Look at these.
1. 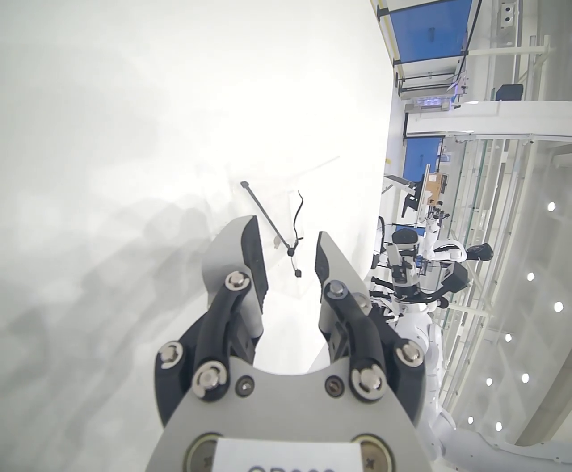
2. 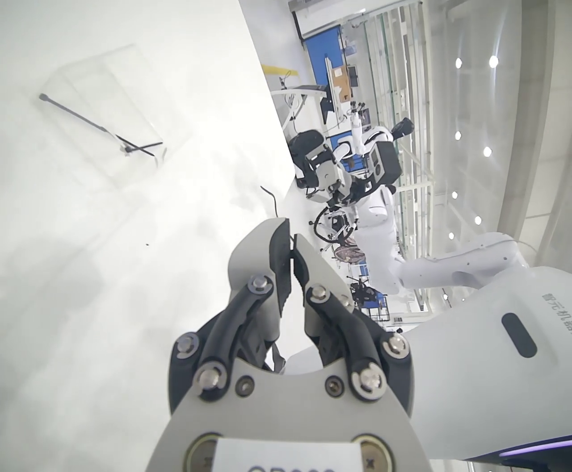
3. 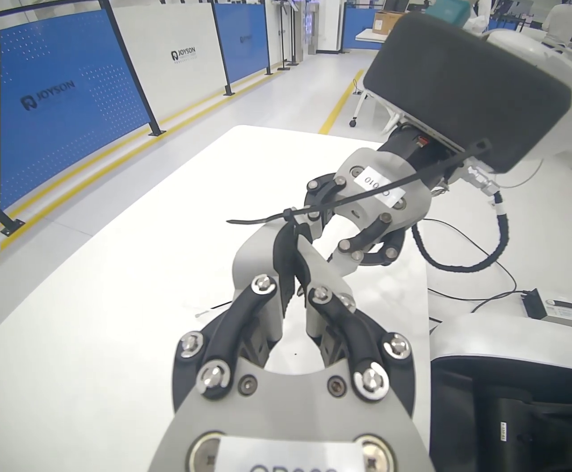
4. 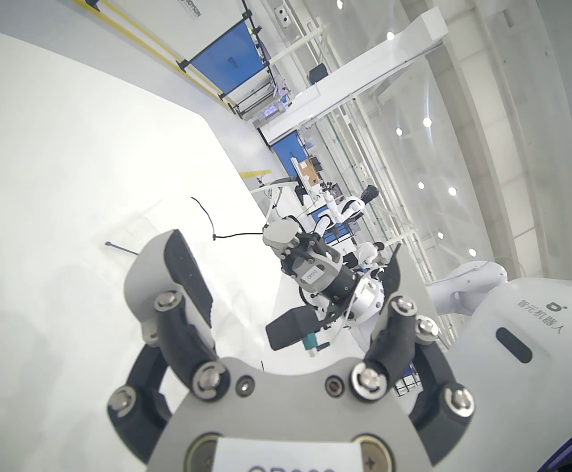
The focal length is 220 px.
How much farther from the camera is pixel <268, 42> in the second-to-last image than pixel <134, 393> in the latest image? 3.292 meters
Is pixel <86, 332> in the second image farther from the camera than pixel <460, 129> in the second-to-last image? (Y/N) Y
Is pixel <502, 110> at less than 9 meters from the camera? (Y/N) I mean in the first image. Y
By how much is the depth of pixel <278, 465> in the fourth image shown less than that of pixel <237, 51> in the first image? 0.085 meters
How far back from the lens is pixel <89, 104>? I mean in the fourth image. 0.295 meters
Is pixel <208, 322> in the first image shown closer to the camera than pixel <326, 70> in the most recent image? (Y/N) Y
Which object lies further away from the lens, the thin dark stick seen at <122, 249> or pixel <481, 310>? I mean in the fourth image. pixel <481, 310>
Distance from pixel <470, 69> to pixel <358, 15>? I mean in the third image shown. 6.201 meters
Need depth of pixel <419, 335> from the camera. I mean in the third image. 0.268 meters
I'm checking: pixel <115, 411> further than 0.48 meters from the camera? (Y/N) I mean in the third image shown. N
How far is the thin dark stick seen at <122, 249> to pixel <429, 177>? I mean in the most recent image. 5.919 meters
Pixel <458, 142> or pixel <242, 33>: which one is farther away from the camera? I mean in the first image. pixel <458, 142>
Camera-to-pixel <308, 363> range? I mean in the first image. 0.339 meters
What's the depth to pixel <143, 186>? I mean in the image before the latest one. 1.566 meters
